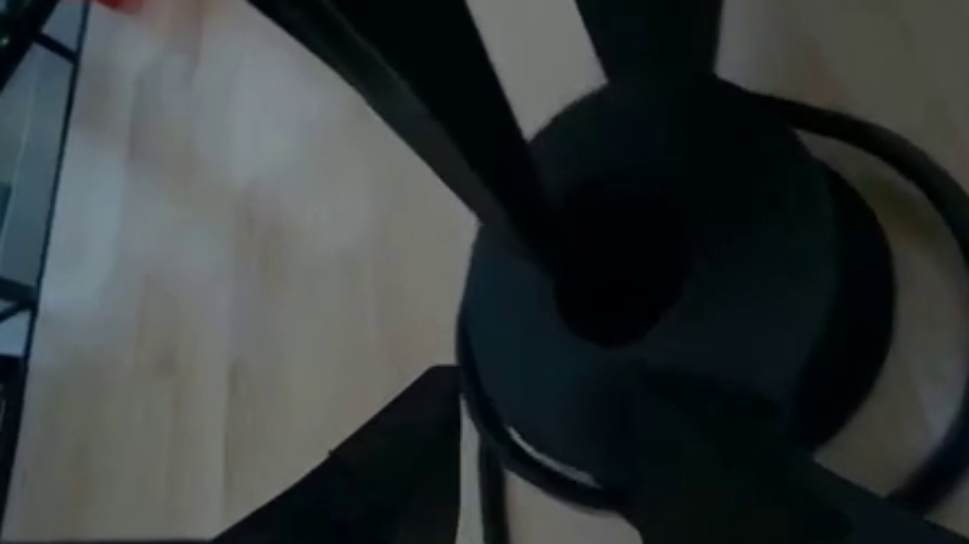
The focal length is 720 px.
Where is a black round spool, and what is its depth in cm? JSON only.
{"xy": [726, 284], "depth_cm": 11.0}
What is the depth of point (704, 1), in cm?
12.0
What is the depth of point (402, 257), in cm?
20.9
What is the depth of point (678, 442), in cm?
8.2
